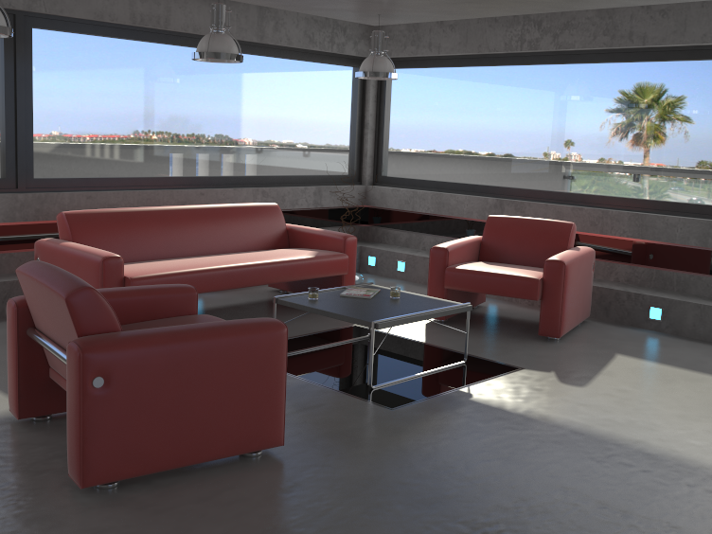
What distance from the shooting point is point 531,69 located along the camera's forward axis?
8.57 metres

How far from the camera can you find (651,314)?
7.33 meters

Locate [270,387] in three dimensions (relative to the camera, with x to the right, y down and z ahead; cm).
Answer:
(-41, 58, 404)

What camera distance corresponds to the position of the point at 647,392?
18.0 feet

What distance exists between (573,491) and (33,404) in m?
2.74

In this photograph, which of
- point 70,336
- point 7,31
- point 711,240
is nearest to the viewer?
point 70,336

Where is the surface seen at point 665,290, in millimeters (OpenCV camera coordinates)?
(2779, 208, 7615)

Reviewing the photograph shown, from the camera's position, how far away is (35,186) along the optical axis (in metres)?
7.13

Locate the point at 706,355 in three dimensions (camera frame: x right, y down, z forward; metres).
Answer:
(2.70, 0.68, 6.54)

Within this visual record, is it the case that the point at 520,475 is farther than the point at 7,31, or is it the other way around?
the point at 7,31

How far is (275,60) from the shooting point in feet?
29.3

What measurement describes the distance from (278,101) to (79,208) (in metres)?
2.66

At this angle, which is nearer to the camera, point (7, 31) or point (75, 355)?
point (75, 355)

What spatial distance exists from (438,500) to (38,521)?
5.51 ft

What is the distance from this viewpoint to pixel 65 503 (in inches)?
138

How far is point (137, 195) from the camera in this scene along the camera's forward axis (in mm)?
7758

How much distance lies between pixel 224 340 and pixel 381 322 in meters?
1.59

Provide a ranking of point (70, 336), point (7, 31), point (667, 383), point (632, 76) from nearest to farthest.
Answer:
point (70, 336), point (7, 31), point (667, 383), point (632, 76)

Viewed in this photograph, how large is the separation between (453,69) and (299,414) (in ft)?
18.3

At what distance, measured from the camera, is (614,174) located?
8.06m

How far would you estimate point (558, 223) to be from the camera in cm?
747

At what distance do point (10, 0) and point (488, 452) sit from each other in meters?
5.18
